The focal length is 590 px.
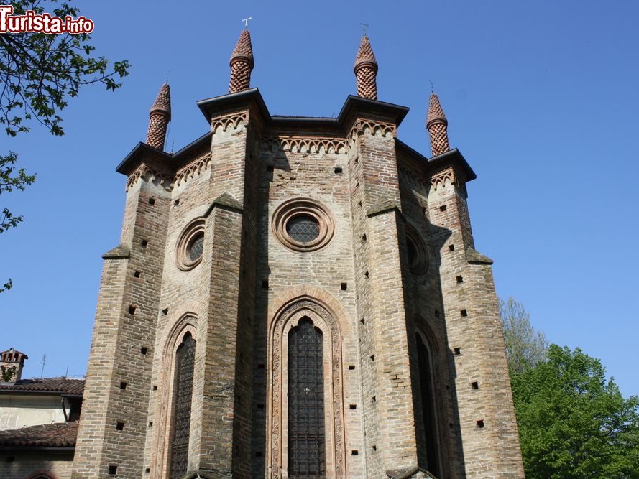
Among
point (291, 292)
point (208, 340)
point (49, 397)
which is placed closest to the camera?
point (208, 340)

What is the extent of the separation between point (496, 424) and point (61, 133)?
12189 millimetres

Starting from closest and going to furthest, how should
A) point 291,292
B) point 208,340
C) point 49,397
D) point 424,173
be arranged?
1. point 208,340
2. point 291,292
3. point 424,173
4. point 49,397

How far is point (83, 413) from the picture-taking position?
14876 mm

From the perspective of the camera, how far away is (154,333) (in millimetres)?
16503

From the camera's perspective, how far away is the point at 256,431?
13.7m

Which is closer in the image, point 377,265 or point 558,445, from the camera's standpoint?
point 377,265

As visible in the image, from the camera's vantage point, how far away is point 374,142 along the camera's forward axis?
56.0ft

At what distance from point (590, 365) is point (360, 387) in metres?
14.4

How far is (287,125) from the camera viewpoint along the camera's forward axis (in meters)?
17.9

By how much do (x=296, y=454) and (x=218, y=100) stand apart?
9.94m

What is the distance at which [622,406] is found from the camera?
22310 millimetres

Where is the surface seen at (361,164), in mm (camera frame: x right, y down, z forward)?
(1165, -2095, 16501)

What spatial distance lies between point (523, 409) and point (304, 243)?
1246 cm

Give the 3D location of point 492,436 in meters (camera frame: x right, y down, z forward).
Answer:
(4.31, 4.94, 14.82)

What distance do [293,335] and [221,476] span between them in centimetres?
438

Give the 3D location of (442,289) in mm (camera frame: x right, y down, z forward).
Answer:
(3661, 1477, 17624)

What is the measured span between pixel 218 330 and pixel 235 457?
110 inches

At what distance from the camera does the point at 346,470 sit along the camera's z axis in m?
13.6

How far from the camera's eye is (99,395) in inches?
593

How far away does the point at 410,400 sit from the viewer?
12.9 meters

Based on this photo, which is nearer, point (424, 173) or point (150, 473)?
point (150, 473)

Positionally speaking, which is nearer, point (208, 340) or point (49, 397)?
point (208, 340)
